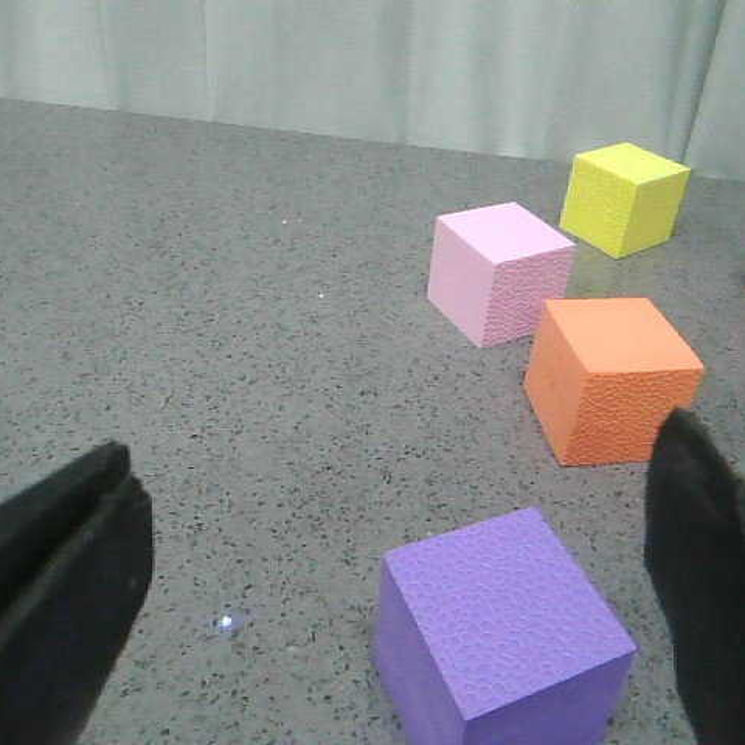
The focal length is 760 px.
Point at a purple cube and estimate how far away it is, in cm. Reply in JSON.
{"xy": [502, 647], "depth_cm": 22.7}
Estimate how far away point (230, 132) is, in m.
0.69
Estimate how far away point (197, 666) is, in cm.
27.4
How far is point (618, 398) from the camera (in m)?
0.35
